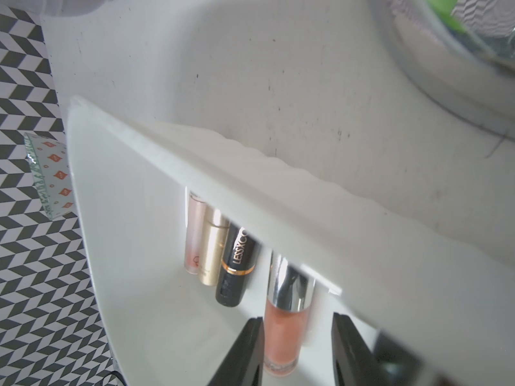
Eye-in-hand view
Am I, at my fingertips, closer than 0.79 centimeters to the peach lip gloss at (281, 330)?
nope
